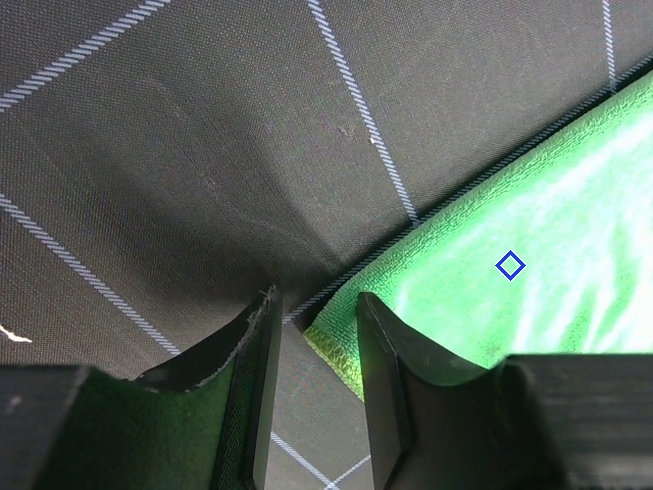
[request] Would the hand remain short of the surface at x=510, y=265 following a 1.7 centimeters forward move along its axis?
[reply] Yes.
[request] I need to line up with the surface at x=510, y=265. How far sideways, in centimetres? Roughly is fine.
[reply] To be in line with the surface at x=510, y=265, the fingertips should slide 9 centimeters right.
